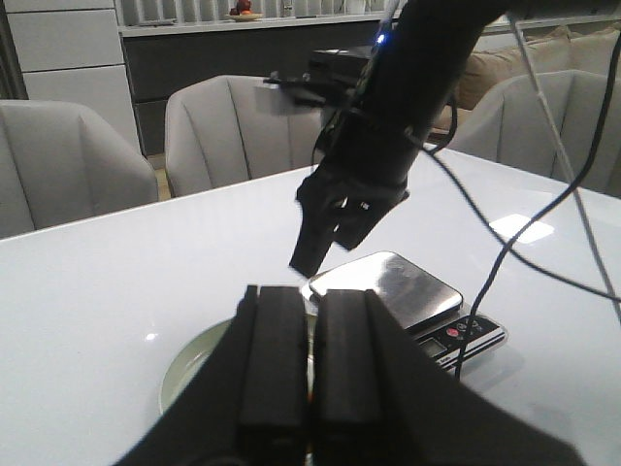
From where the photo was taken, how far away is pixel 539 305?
0.58 m

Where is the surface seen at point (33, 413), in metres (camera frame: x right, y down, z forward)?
(-0.263, 0.191, 0.454)

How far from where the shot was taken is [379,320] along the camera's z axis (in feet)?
0.33

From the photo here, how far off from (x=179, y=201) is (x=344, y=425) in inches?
34.61

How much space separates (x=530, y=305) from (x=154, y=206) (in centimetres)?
65.4

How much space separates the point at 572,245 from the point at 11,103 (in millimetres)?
1131

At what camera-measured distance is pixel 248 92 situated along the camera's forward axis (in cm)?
129.5

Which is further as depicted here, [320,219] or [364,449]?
[320,219]

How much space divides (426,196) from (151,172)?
0.61 m

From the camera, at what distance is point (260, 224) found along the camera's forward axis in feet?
2.65

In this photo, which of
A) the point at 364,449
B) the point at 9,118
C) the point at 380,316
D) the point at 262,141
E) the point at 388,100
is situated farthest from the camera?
the point at 262,141

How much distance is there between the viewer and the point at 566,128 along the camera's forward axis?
3.860 feet

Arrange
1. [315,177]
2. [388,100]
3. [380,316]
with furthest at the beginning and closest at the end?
[315,177] → [388,100] → [380,316]

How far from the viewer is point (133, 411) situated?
450 mm

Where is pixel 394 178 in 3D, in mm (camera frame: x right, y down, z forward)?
(59, -24, 337)

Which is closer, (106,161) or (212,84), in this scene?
(106,161)

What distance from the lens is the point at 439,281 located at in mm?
565

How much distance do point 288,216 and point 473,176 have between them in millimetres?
408

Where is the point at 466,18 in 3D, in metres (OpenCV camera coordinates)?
(0.093, -0.115, 0.287)

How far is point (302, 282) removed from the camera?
639 millimetres

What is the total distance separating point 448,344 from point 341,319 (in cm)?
41.8

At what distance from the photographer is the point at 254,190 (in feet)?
3.12
